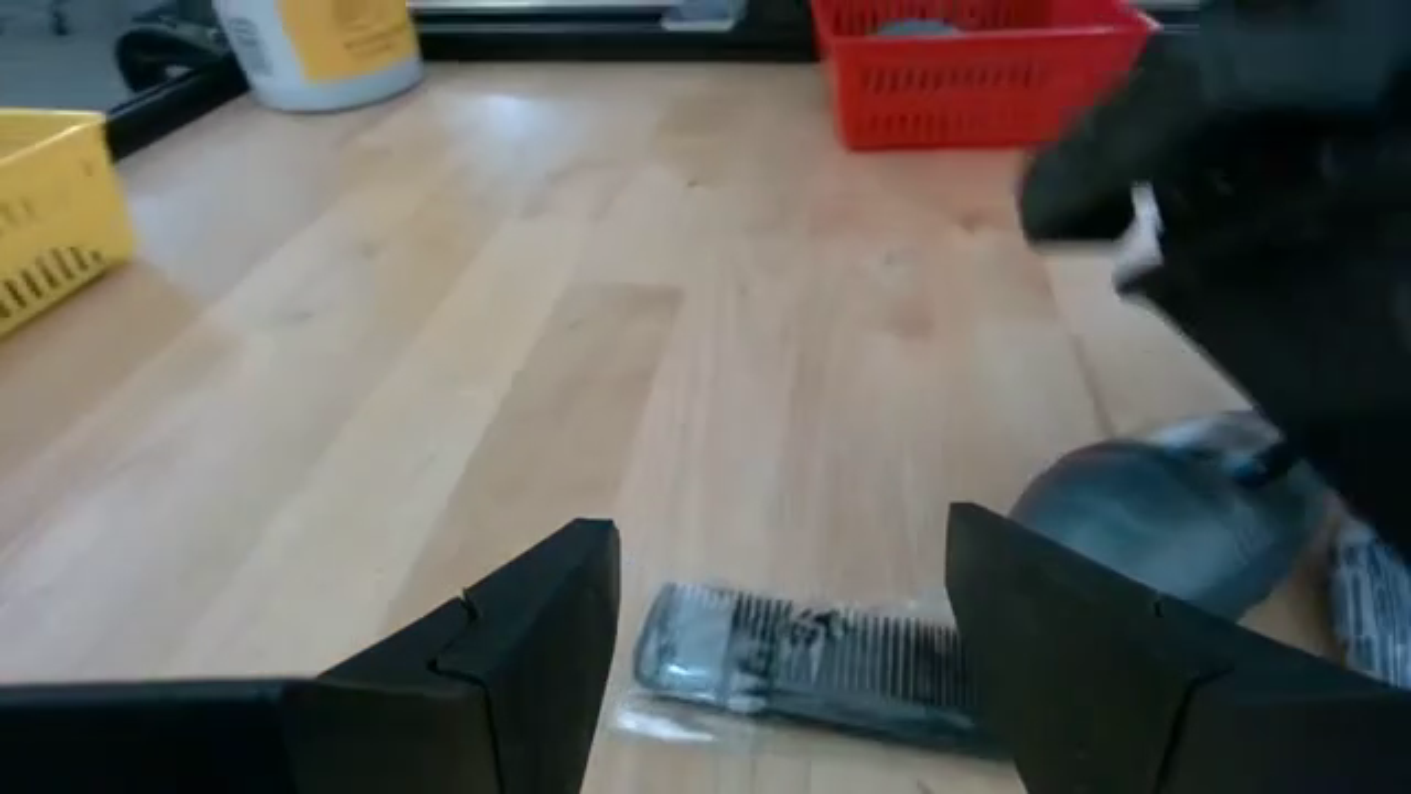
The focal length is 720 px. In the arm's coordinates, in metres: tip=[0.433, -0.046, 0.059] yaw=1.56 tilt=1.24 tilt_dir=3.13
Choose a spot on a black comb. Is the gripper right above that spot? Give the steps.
Black comb: at (845, 669)
Where the gripper would land: (763, 737)
Gap right in the picture: about 0.020 m
Gap up in the picture: about 0.014 m
Picture right, in the arm's axes = (cos(yaw), sin(yaw)) = (cos(1.56), sin(1.56)) = (0.011, 1.000)
Picture up, in the arm's axes = (-sin(yaw), cos(yaw)) = (-1.000, 0.011)
Move = gap right * picture right + gap up * picture up = 0.020 * (0.011, 1.000) + 0.014 * (-1.000, 0.011) = (-0.014, 0.020) m
Goal = tip + move = (0.433, -0.046) + (-0.014, 0.020) = (0.419, -0.026) m
Distance to move = sqrt((-0.014)^2 + 0.020^2) = 0.024 m
Lined up (within 0.02 m)? 0.024 >= 0.02, so no
